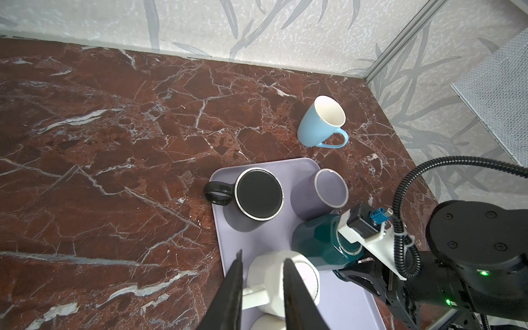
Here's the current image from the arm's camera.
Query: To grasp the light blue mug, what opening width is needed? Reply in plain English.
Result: The light blue mug is approximately 0.097 metres in width.
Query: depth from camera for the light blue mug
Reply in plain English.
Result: The camera is separated from the light blue mug by 0.420 metres.
